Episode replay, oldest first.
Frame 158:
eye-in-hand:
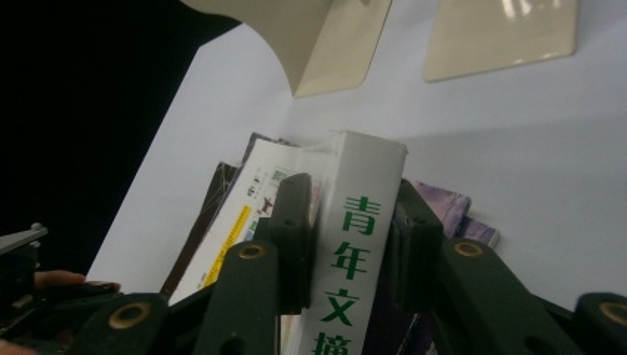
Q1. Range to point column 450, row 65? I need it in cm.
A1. 21.5

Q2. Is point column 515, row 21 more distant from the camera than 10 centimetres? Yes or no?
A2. yes

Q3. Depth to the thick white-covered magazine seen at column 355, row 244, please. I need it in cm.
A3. 8.2

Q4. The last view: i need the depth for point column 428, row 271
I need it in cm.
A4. 7.5

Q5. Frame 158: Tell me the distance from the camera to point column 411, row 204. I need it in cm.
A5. 8.3

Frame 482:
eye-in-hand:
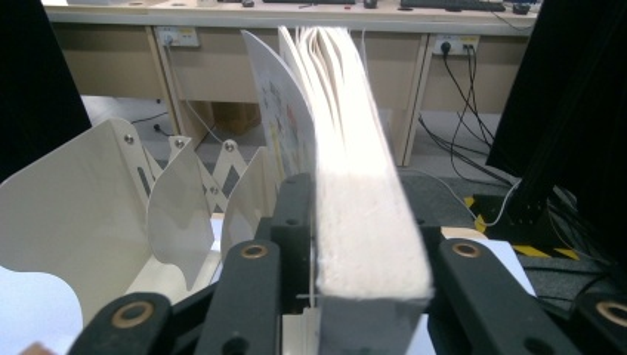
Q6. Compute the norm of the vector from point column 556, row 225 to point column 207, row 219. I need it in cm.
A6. 149.2

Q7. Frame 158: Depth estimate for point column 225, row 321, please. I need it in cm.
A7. 5.0

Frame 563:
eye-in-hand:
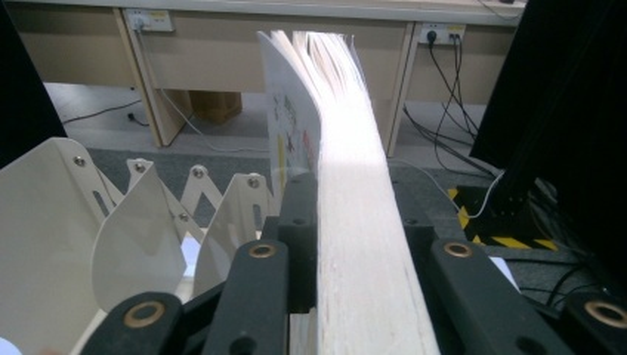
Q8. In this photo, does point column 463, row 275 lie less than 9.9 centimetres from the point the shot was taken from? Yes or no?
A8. yes

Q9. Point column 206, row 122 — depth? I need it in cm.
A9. 190.1

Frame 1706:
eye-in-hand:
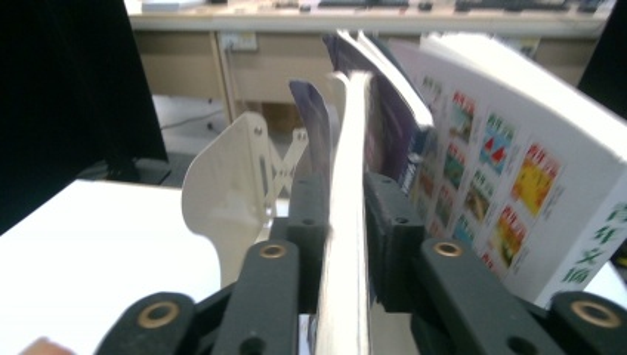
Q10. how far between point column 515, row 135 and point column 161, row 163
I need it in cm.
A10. 185.6

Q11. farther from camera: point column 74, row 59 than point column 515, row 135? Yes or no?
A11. yes

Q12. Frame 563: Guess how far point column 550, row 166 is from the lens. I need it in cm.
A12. 123.5

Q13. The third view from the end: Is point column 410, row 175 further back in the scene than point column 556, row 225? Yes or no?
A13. yes

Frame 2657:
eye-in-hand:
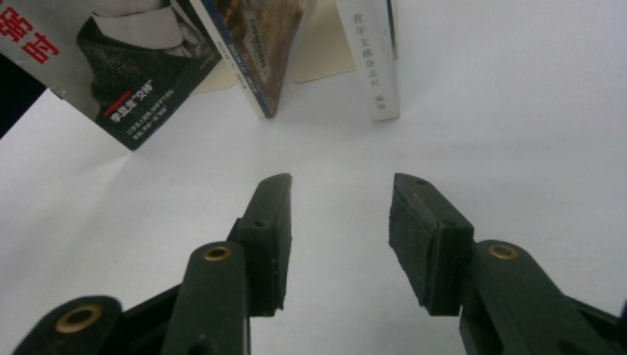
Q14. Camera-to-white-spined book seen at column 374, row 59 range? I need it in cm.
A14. 16.8

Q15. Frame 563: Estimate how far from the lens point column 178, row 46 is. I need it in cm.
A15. 137.4

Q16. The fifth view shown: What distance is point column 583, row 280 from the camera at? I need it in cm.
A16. 12.0

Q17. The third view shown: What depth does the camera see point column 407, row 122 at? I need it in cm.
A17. 200.0

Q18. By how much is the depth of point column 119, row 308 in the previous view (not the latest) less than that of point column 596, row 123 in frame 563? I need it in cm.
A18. 66.8

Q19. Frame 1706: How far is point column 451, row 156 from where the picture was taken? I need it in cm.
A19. 22.1

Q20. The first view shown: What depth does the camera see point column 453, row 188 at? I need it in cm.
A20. 17.9

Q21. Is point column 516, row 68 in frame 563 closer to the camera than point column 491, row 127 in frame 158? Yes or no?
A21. no

